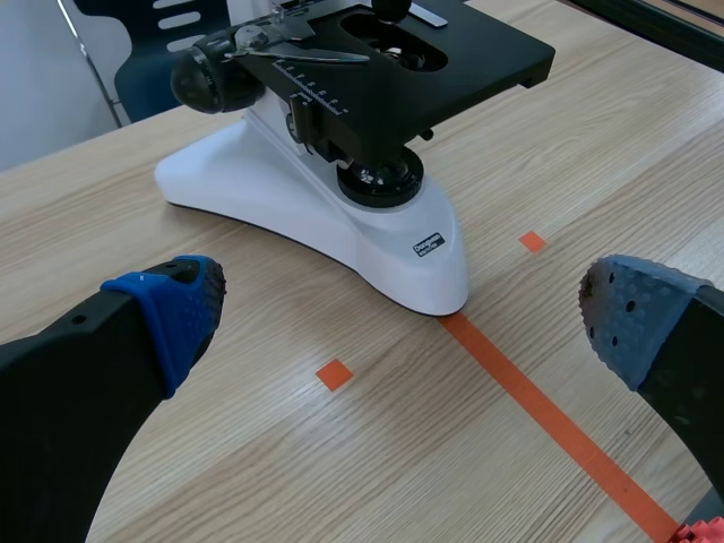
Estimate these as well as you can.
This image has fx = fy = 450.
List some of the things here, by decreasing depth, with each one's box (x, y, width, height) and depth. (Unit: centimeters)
- dark blue chair: [75, 0, 155, 122]; 110.8 cm
- orange square sticker: [519, 231, 27, 22]; 40.4 cm
- orange square sticker: [316, 359, 37, 32]; 32.5 cm
- orange tape strip: [439, 313, 241, 229]; 27.4 cm
- white and black microscope: [155, 0, 399, 316]; 22.4 cm

